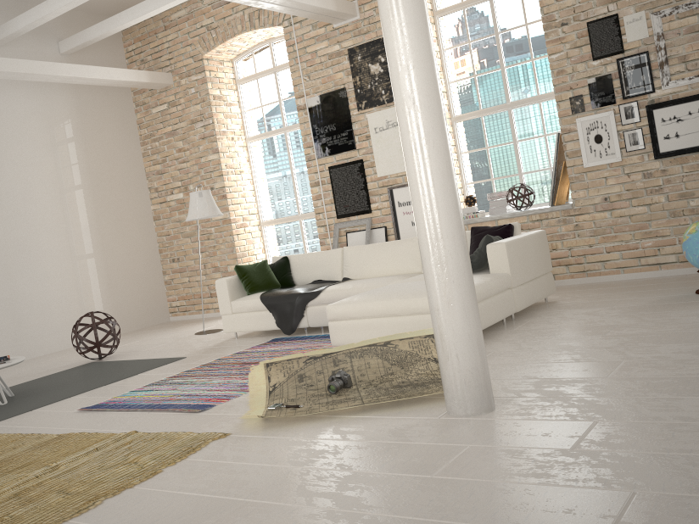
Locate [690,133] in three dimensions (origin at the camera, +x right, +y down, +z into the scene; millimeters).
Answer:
(3210, -1223, 7561)

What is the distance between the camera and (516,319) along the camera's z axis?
661 cm

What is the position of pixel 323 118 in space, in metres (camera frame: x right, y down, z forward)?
(-0.33, -1.83, 9.60)

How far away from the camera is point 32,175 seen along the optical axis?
9.67 meters

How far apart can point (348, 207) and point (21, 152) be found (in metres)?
4.37

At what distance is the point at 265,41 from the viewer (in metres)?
10.7

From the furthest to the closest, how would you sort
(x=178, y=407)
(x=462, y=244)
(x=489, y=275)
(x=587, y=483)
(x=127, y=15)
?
(x=127, y=15) → (x=489, y=275) → (x=178, y=407) → (x=462, y=244) → (x=587, y=483)

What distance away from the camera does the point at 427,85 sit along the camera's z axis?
3765 millimetres

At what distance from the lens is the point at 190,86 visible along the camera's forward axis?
35.2 ft

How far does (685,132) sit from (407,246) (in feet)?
9.22

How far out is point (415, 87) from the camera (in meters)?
3.76

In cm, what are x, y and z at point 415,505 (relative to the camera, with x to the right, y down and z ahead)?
(23, 88, 280)

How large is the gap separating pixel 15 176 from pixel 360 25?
4.83 m

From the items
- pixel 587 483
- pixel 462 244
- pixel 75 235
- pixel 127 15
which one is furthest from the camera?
pixel 75 235

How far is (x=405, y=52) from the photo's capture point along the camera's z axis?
3754mm

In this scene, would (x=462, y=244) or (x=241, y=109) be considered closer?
(x=462, y=244)

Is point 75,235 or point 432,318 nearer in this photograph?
point 432,318

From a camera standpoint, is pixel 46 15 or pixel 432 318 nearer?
pixel 432 318

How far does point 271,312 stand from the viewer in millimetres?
7784

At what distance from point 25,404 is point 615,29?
656 centimetres

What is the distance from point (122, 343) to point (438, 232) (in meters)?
6.63

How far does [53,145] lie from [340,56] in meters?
4.11

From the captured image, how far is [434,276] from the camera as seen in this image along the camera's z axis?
12.6 feet
